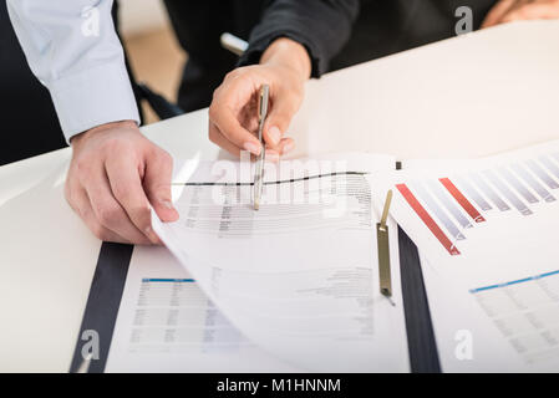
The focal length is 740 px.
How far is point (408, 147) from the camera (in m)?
0.757
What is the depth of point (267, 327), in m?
0.591
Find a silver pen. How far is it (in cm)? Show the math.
Pixel: (262, 157)
Endpoints: (257, 209), (264, 85)
Apparent span = √((264 − 257)² + (209 − 85)²) = 124 px
Physical span ≈ 12.5 cm
Distance from the camera = focal length × physical span / apparent span = 740 × 12.5 / 124 = 74.6 cm
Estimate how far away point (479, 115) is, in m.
0.787
